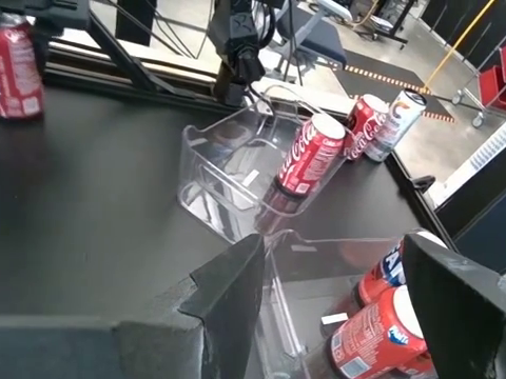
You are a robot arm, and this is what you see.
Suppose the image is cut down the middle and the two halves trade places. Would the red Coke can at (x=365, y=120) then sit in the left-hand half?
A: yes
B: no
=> A
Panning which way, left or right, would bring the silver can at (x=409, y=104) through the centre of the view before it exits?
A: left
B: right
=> B
